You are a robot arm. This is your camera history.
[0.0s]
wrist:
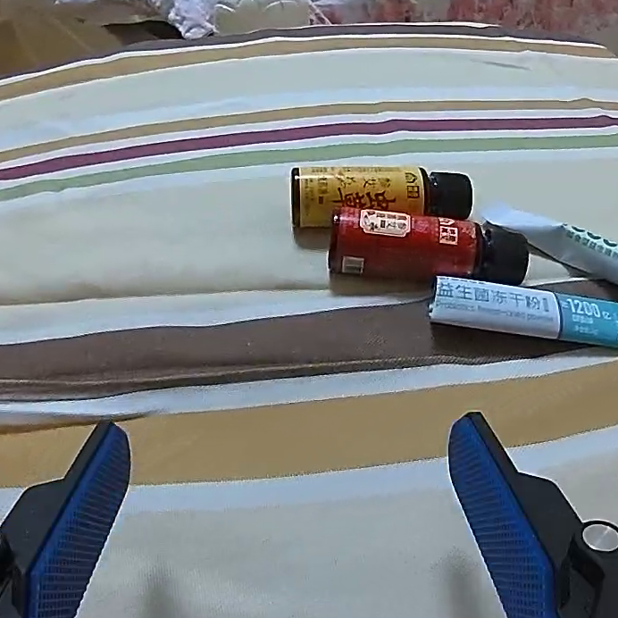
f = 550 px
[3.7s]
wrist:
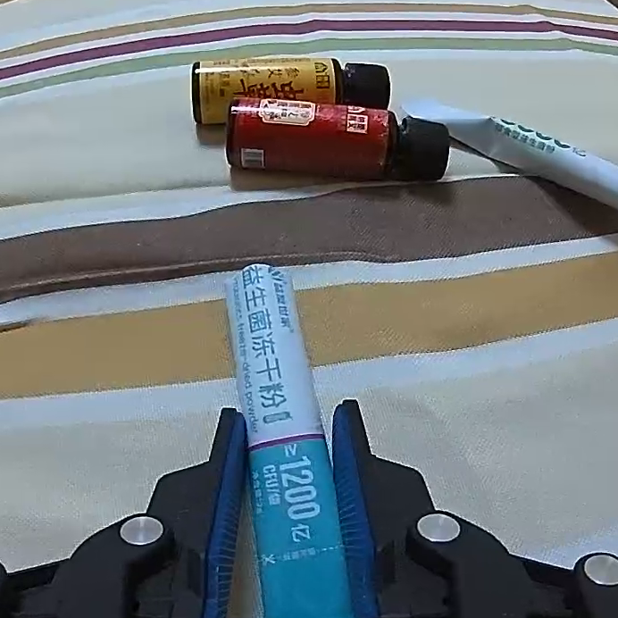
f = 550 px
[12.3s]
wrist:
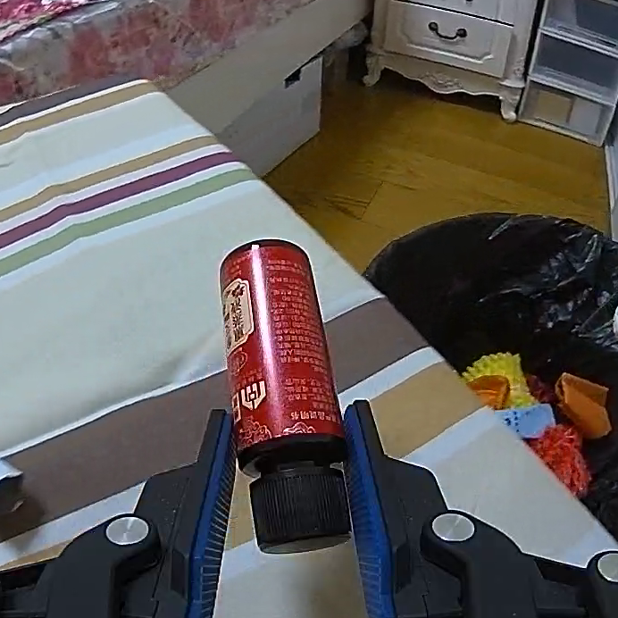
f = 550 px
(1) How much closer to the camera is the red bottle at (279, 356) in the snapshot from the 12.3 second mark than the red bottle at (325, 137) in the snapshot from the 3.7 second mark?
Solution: 5.1cm
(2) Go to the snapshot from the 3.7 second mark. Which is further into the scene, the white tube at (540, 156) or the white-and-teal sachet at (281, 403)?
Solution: the white tube
